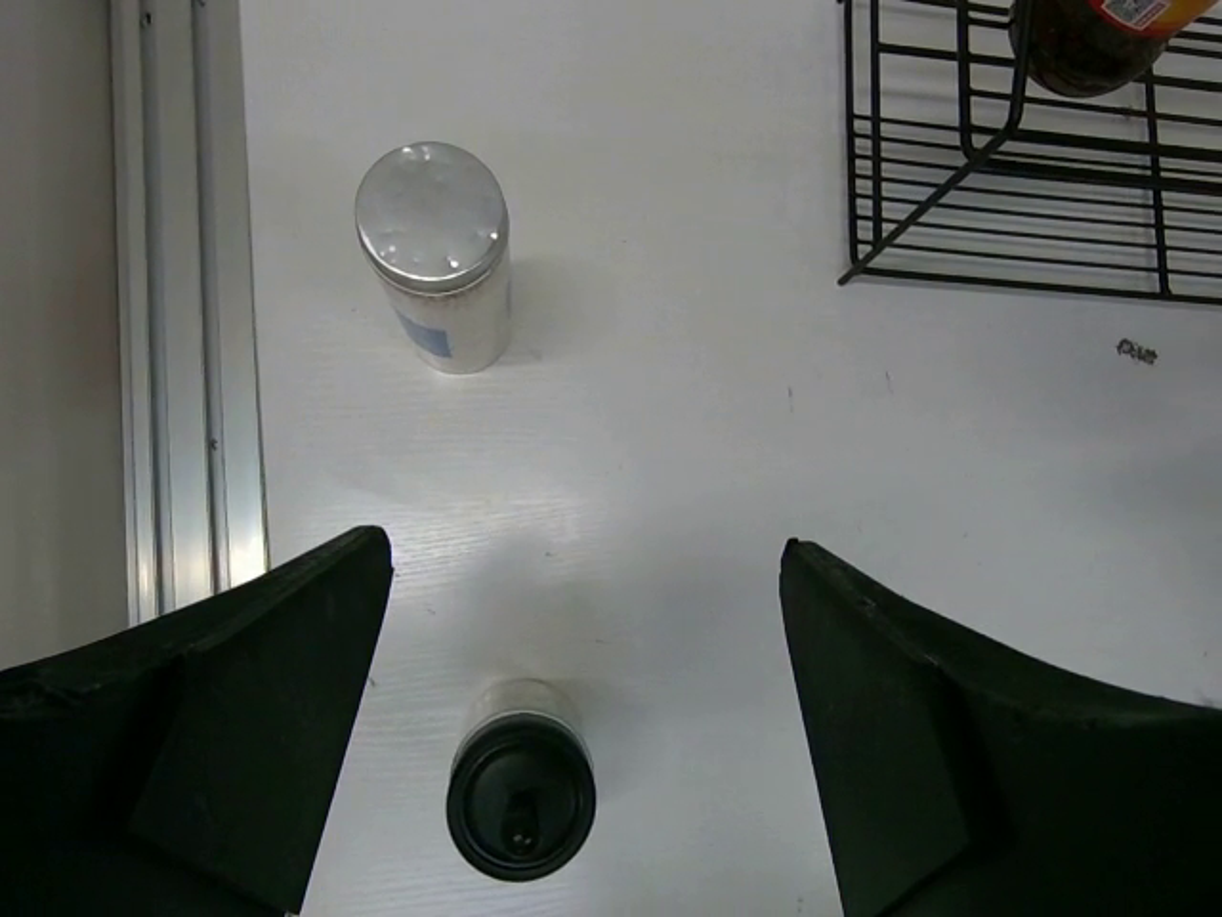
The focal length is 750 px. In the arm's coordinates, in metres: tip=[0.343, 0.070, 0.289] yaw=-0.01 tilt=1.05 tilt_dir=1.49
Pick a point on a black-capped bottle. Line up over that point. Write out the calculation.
Black-capped bottle: at (520, 803)
Spot straight below the gripper: (544, 574)
Gap right in the picture ≈ -0.011 m
Gap up in the picture ≈ -0.093 m
Picture right, in the arm's axes = (cos(yaw), sin(yaw)) = (cos(-0.01), sin(-0.01)) = (1.000, -0.010)
Picture up, in the arm's axes = (-sin(yaw), cos(yaw)) = (0.010, 1.000)
Move = gap right × picture right + gap up × picture up = -0.011 × (1.000, -0.010) + (-0.093) × (0.010, 1.000) = (-0.012, -0.093) m
Goal = tip + move = (0.343, 0.070) + (-0.012, -0.093) = (0.331, -0.023) m
Length of the move = √((-0.012)² + (-0.093)²) = 0.094 m
Lined up before the move (within 0.02 m)? 0.094 ≥ 0.02, so no
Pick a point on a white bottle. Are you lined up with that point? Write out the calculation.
White bottle: at (436, 249)
Spot straight below the gripper: (544, 574)
Gap right in the picture ≈ -0.047 m
Gap up in the picture ≈ 0.119 m
Picture right, in the arm's axes = (cos(yaw), sin(yaw)) = (cos(-0.01), sin(-0.01)) = (1.000, -0.010)
Picture up, in the arm's axes = (-sin(yaw), cos(yaw)) = (0.010, 1.000)
Move = gap right × picture right + gap up × picture up = -0.047 × (1.000, -0.010) + 0.119 × (0.010, 1.000) = (-0.046, 0.119) m
Goal = tip + move = (0.343, 0.070) + (-0.046, 0.119) = (0.297, 0.189) m
Length of the move = √((-0.046)² + 0.119²) = 0.128 m
Lined up (within 0.02 m)? 0.128 ≥ 0.02, so no
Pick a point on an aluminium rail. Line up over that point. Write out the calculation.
Aluminium rail: at (182, 306)
Spot straight below the gripper: (544, 574)
Gap right in the picture ≈ -0.213 m
Gap up in the picture ≈ 0.152 m
Picture right, in the arm's axes = (cos(yaw), sin(yaw)) = (cos(-0.01), sin(-0.01)) = (1.000, -0.010)
Picture up, in the arm's axes = (-sin(yaw), cos(yaw)) = (0.010, 1.000)
Move = gap right × picture right + gap up × picture up = -0.213 × (1.000, -0.010) + 0.152 × (0.010, 1.000) = (-0.211, 0.154) m
Goal = tip + move = (0.343, 0.070) + (-0.211, 0.154) = (0.132, 0.224) m
Length of the move = √((-0.211)² + 0.154²) = 0.261 m
Lined up before the move (within 0.02 m)? 0.261 ≥ 0.02, so no
